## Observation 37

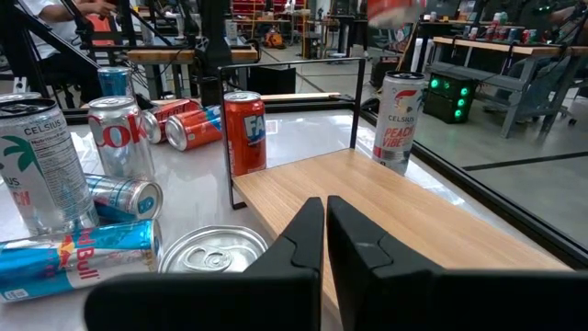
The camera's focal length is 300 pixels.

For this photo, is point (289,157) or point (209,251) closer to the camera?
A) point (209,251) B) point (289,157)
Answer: A)
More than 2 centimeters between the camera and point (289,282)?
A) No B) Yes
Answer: B)
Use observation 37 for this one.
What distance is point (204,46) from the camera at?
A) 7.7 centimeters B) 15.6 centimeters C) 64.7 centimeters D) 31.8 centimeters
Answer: C)
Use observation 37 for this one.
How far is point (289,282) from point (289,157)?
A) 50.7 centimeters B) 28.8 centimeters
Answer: A)
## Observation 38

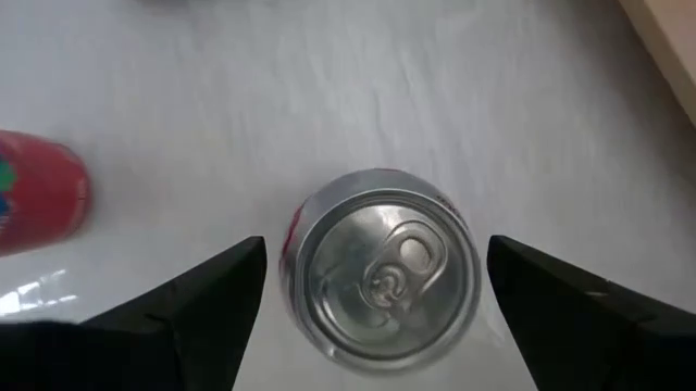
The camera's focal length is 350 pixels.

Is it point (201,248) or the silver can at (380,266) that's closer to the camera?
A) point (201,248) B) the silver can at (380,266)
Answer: B)
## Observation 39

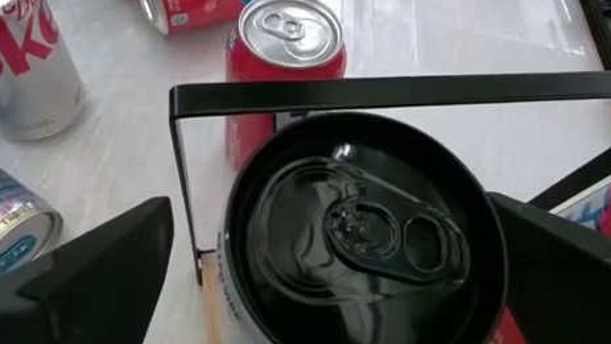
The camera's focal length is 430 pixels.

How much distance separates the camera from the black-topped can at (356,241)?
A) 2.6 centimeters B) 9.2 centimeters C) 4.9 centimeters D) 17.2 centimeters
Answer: B)
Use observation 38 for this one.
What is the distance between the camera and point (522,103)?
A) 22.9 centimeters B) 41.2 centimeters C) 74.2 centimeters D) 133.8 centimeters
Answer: A)
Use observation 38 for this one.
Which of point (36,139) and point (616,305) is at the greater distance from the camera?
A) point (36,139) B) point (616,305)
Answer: A)
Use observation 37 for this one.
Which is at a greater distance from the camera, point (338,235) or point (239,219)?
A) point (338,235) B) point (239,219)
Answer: B)
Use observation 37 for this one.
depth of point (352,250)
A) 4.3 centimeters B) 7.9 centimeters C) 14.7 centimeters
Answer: B)
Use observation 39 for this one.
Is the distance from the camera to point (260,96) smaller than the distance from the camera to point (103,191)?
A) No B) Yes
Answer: B)
